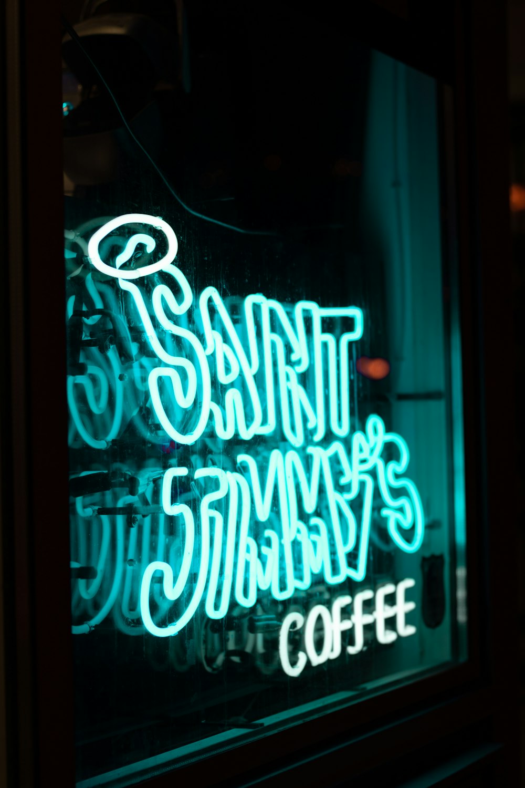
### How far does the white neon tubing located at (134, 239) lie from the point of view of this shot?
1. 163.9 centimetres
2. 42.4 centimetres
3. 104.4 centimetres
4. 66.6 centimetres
1. 163.9 centimetres

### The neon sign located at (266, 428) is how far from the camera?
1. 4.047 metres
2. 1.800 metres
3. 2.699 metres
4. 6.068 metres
2. 1.800 metres

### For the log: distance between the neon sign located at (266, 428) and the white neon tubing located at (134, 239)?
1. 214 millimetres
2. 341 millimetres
2. 341 millimetres

